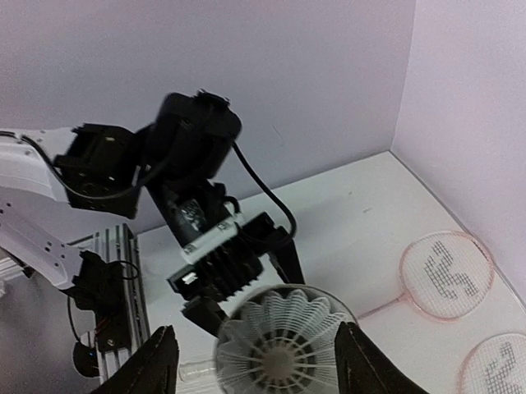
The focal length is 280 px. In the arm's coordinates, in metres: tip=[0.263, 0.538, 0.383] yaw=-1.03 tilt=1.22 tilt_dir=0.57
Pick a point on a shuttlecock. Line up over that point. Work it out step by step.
Shuttlecock: pixel (279, 349)
Spot straight below the gripper: (260, 355)
Error right in the image ≈ 0.008 m
Error up in the image ≈ 0.002 m
Image right, in the arm's axes = (cos(yaw), sin(yaw)) = (cos(-1.03), sin(-1.03)) = (0.515, -0.857)
Image up, in the arm's axes = (-sin(yaw), cos(yaw)) = (0.857, 0.515)
Move = error right * image right + error up * image up = 0.008 * (0.515, -0.857) + 0.002 * (0.857, 0.515) = (0.006, -0.006) m
New position = tip + move = (0.263, 0.538) + (0.006, -0.006) = (0.269, 0.532) m
Distance to move = sqrt(0.006^2 + (-0.006)^2) = 0.008 m
Lined up already (within 0.02 m)? 0.008 < 0.02, so yes
